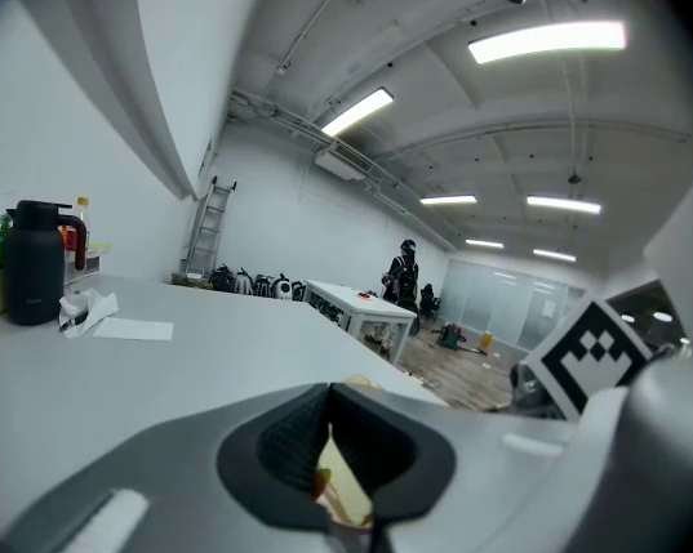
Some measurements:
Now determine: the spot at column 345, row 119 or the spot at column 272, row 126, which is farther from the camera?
the spot at column 272, row 126
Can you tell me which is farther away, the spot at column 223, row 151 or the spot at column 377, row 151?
the spot at column 377, row 151
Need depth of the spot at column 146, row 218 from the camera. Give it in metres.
0.94 meters
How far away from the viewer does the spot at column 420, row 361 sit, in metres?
2.37 meters
